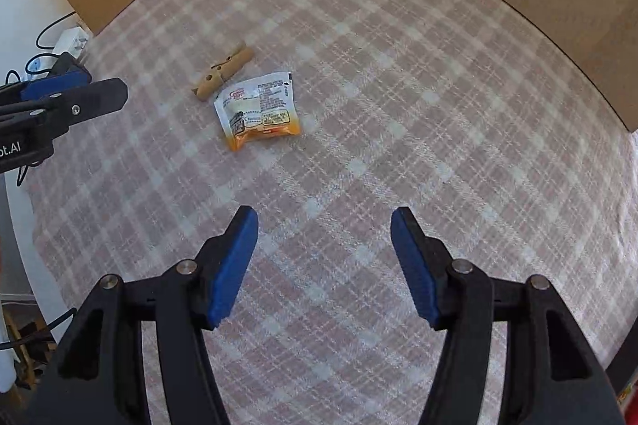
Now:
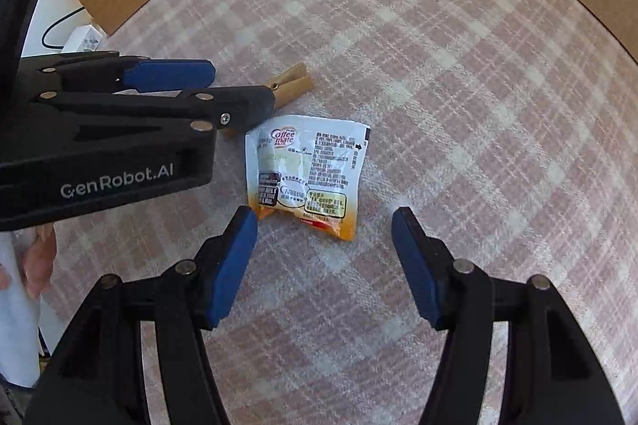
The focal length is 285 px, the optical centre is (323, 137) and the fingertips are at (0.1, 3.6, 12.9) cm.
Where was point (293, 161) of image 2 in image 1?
[248, 104]
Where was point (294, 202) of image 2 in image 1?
[255, 122]
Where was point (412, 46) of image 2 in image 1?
[319, 23]
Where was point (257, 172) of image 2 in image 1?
[227, 120]
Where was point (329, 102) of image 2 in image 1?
[261, 63]
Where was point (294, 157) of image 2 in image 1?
[248, 102]
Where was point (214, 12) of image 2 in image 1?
[181, 11]
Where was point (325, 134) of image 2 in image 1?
[263, 84]
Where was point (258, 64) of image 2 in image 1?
[215, 45]
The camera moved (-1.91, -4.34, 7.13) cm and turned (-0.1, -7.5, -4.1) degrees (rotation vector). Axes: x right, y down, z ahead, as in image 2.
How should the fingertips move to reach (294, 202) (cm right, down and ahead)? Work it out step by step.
Same point in image 1: (255, 122)
Lens distortion: small
With the camera's turn undone = (255, 122) rotated by (0.1, 7.5, 4.1) degrees = (295, 118)
Disparity in y = 118 - 202 = -84 px
Pixels from centre = 118 - 137 = -19 px
Depth = (focal length * move down - pixels from centre * move ahead) / disparity = (285 * (-4.34) - (-19) * 7.13) / (-84) = (-1236.9 - (-135.47)) / (-84) = -1101.43 / (-84) = 13.1 cm
Right of the camera = (x - centre x) * depth / focal length = (294 - 323) * 13.1 / 285 = -1.3 cm
Down from the camera = (y - centre y) * depth / focal length = (202 - 137) * 13.1 / 285 = 3.0 cm
From the fingertips = (right, down, depth) - fingertips = (-1.3, 3.0, 13.1) - (0.1, 3.6, 12.9) = (-1.4, -0.6, 0.2) cm
Is that point where the fingertips would close? yes
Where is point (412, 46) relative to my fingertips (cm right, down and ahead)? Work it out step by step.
Same point in image 1: (319, 23)
Lens distortion: too large to triangulate
Depth: about 15.5 cm
Right of the camera: about 5.3 cm
Down from the camera: about -5.4 cm
From the fingertips = (right, down, depth) - fingertips = (5.3, -5.4, 15.5) - (0.1, 3.6, 12.9) = (5.2, -9.0, 2.6) cm
Is that point where the fingertips would close? no
